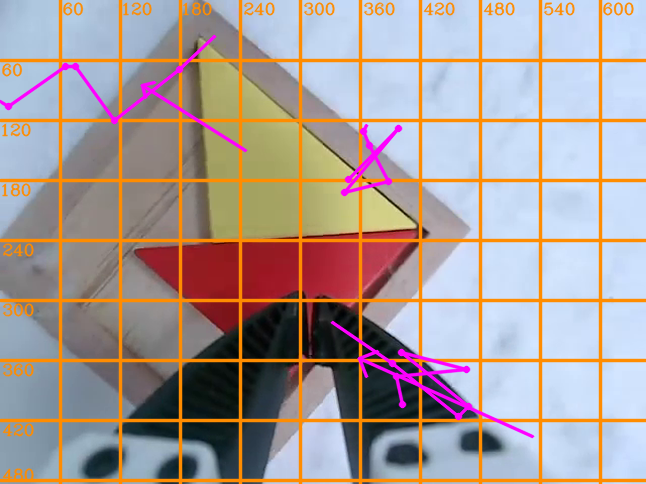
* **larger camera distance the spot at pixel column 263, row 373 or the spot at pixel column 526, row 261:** The spot at pixel column 526, row 261.
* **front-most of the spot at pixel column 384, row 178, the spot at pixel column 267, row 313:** The spot at pixel column 267, row 313.
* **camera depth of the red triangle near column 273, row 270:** 0.170m.
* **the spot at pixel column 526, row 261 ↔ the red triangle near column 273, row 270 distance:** 0.096m.
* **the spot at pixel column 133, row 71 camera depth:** 0.179m.
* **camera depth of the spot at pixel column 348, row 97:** 0.176m.
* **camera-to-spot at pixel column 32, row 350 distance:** 0.183m.
